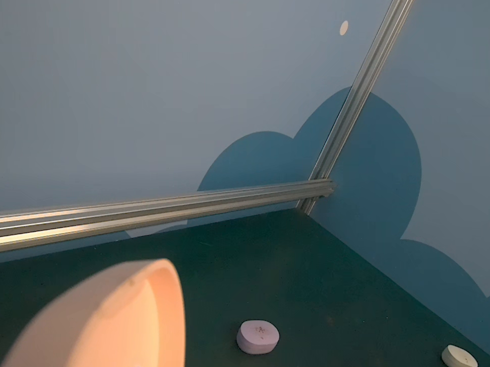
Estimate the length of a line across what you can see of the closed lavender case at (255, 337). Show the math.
True size ≈ 6.1 cm
Edges: (236, 337), (279, 337)
Size in the image = 279 - 236 = 43 px
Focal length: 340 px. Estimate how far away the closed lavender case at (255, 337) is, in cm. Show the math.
Distance = focal length × true size / size in the image = 340 × 6.1 / 43 = 48.2 cm
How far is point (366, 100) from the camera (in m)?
0.816
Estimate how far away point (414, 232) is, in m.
0.804
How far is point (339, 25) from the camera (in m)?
0.648
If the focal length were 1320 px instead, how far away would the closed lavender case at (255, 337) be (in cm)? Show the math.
Distance = focal length × true size / size in the image = 1320 × 6.1 / 43 = 187.3 cm
